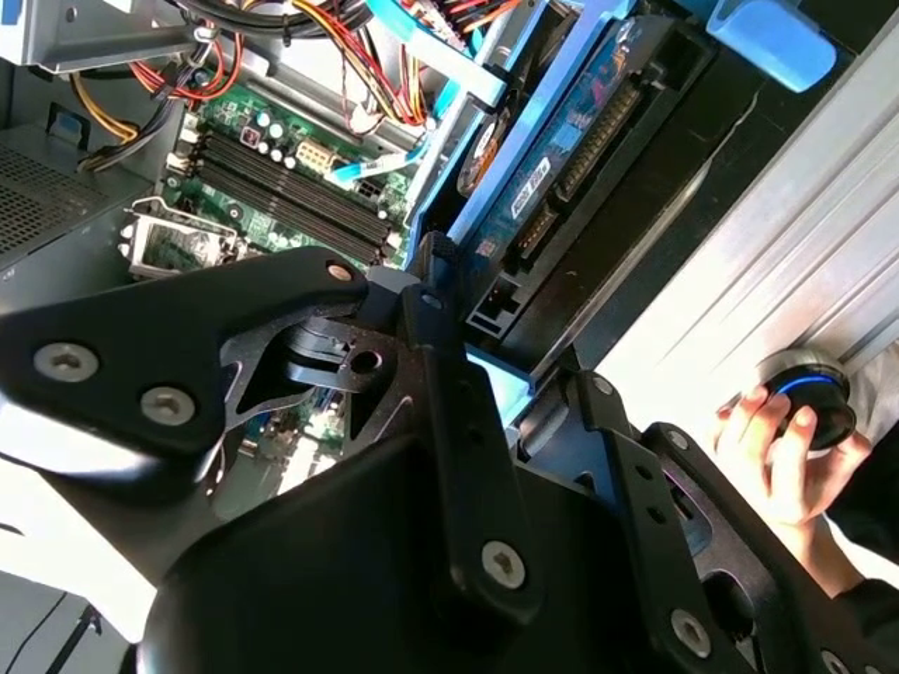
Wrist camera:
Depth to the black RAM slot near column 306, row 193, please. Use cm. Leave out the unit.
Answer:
37
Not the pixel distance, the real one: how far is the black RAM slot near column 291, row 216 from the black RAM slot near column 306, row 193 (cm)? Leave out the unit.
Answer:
2
